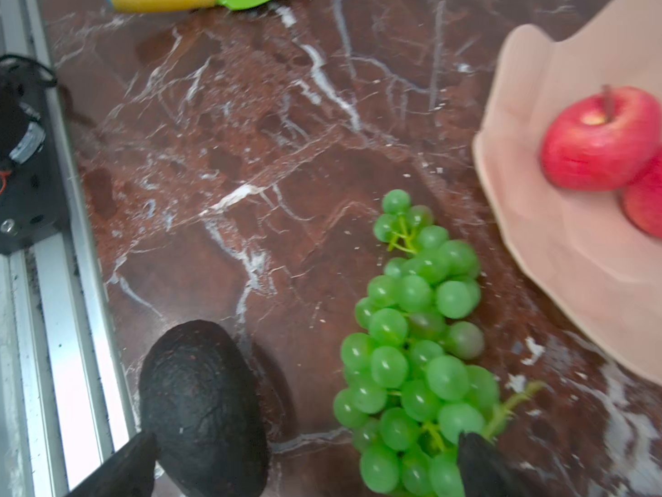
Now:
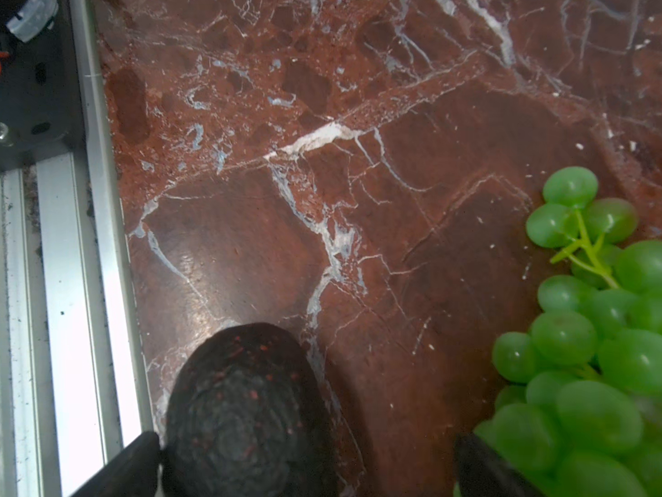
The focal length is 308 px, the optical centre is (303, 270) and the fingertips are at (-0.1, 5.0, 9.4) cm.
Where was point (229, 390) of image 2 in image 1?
[177, 358]
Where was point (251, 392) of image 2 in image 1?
[190, 356]
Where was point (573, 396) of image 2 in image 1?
[375, 319]
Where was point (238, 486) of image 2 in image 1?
[189, 409]
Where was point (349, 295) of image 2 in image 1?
[265, 297]
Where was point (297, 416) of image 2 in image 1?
[221, 364]
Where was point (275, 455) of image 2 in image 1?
[209, 387]
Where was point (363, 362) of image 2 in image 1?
[278, 339]
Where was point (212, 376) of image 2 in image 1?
[165, 354]
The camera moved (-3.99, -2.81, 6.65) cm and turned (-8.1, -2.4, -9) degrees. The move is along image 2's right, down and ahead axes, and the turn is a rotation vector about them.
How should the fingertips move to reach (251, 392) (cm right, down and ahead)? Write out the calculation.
Match in image 1: (190, 356)
Lens distortion: small
Without the rotation = (190, 356) rotated by (8.1, 2.4, 9) degrees = (199, 293)
Shift in y = 293 - 392 = -99 px
Pixels from centre = 293 - 270 = 23 px
Depth = (focal length · move down - pixels from centre · move ahead) / shift = (308 · (-2.81) - 23 · 6.65) / (-99) = (-865.48 - 152.95) / (-99) = -1018.43 / (-99) = 10.3 cm
Right of the camera ≈ -1.7 cm
Down from the camera ≈ 3.8 cm
Offset = (right, down, depth) - fingertips = (-1.7, 3.8, 10.3) - (-0.1, 5.0, 9.4) = (-1.6, -1.2, 0.9) cm
Would closing now pinch that exact spot? maybe
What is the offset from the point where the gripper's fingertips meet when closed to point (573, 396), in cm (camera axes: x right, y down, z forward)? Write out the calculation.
Match in image 1: (375, 319)
Lens distortion: small
Without the rotation = (375, 319) rotated by (8.1, 2.4, 9) degrees = (382, 287)
Shift in x = 382 - 573 = -191 px
Pixels from centre = 382 - 303 = 79 px
Depth = (focal length · move right - pixels from centre · move ahead) / shift = (308 · (-3.99) - 79 · 6.65) / (-191) = (-1228.92 - 525.35) / (-191) = -1754.27 / (-191) = 9.2 cm
Right of the camera ≈ 8.1 cm
Down from the camera ≈ 3.5 cm
Offset = (right, down, depth) - fingertips = (8.1, 3.5, 9.2) - (-0.1, 5.0, 9.4) = (8.2, -1.5, -0.2) cm
Would closing now pinch that exact spot? no
